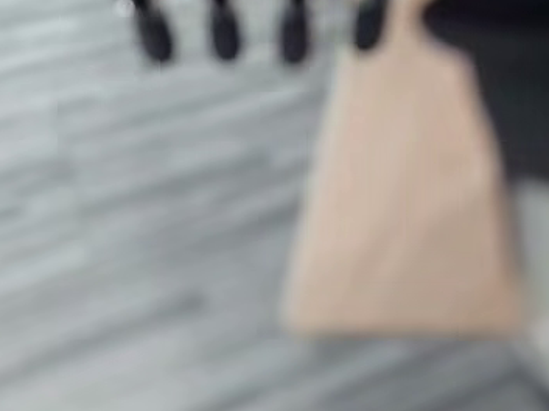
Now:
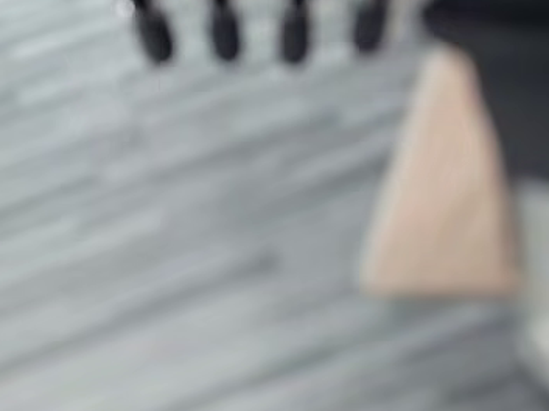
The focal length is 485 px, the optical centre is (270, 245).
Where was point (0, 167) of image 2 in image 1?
out of view
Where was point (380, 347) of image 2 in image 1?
[301, 391]
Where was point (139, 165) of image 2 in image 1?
[63, 199]
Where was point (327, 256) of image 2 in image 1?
[253, 296]
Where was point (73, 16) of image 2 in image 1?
[5, 43]
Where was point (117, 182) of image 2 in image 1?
[39, 216]
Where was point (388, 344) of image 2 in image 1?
[309, 387]
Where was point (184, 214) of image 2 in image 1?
[108, 250]
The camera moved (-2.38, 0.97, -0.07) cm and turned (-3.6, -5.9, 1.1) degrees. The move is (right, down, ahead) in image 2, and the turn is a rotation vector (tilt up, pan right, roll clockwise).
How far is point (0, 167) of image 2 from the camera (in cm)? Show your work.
Match in image 1: out of view, so can't triangulate
Depth by eye ~ 59.1 cm
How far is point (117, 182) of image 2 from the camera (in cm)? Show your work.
Match in image 1: (39, 216)
Lens distortion: small
Without the rotation = (39, 216) rotated by (3.6, 5.9, -1.1) degrees = (96, 191)
Parallax in x = 96 - 117 = -21 px
Pixels from centre = 96 - 270 = -174 px
Depth = (focal length * move right - pixels from centre * move ahead) / parallax = (485 * (-2.38) - (-174) * (-0.07)) / (-21) = (-1154.3 - 12.18) / (-21) = -1166.48 / (-21) = 55.5 cm
